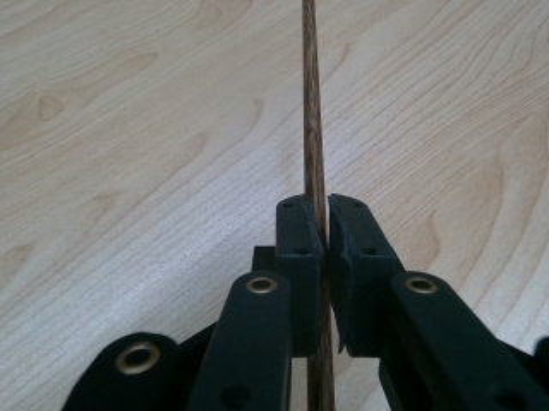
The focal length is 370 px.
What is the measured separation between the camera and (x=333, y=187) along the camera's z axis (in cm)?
16.3

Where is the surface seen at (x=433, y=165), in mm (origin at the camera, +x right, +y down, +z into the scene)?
(74, -19, 172)

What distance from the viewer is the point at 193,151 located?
16.8 cm

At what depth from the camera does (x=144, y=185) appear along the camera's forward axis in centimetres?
15.9

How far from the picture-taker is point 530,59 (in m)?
0.208

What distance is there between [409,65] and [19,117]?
0.195 metres

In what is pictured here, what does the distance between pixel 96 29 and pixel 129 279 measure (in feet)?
0.462

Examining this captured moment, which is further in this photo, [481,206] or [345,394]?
[481,206]

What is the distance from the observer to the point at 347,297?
0.079 m

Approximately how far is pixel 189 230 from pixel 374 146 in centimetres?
9.3

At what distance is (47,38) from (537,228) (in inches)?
10.02

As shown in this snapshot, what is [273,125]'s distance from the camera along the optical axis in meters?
0.177

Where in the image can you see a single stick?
(313, 129)

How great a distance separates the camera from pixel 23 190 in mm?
155

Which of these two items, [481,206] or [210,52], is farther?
[210,52]

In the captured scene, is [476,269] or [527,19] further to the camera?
[527,19]

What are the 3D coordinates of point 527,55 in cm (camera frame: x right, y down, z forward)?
(14.5, -8.6, 21.0)

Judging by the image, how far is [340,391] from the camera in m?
0.121
